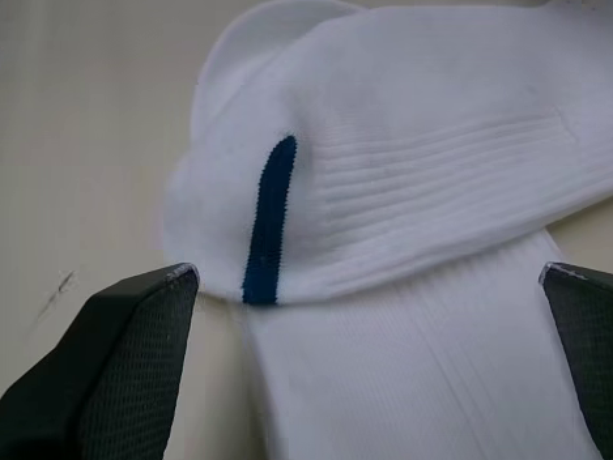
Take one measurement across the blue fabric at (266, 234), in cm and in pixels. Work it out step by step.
Real span ≈ 3.9 cm
Endpoints: (258, 303), (279, 143)
Span in the image = √((279 - 258)² + (303 - 143)²) = 161 px
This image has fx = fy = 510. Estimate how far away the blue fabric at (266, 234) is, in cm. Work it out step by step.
Depth = focal length · real span / span in the image = 510 · 3.9 / 161 = 12.4 cm
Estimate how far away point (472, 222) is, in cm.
12.5
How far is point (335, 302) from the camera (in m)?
0.118
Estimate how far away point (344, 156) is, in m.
0.128
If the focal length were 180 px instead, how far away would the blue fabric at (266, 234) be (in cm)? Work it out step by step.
Depth = focal length · real span / span in the image = 180 · 3.9 / 161 = 4.4 cm
